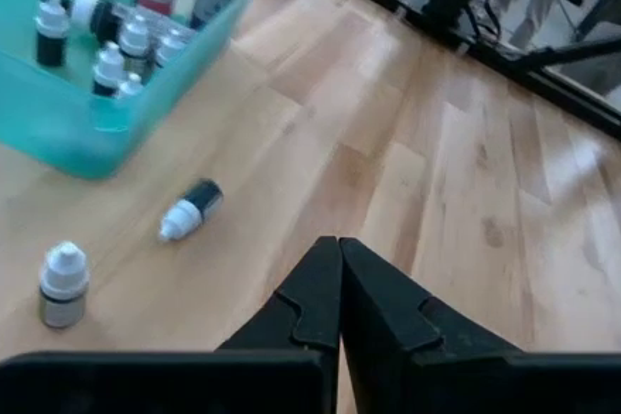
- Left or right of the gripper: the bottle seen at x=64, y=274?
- Left.
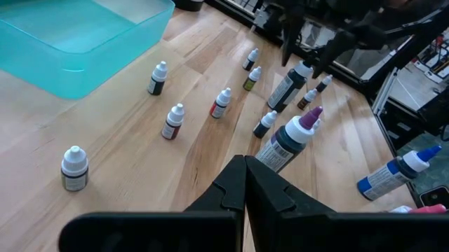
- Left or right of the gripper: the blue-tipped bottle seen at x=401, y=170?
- Right.
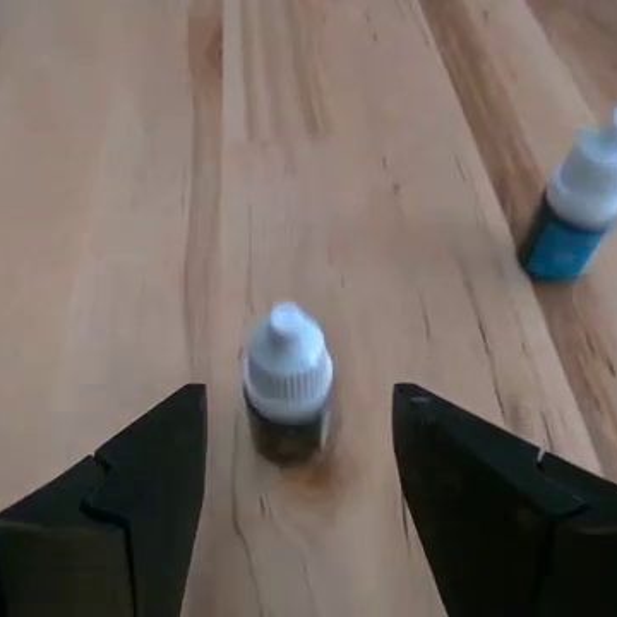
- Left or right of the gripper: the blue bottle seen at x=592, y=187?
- Right.
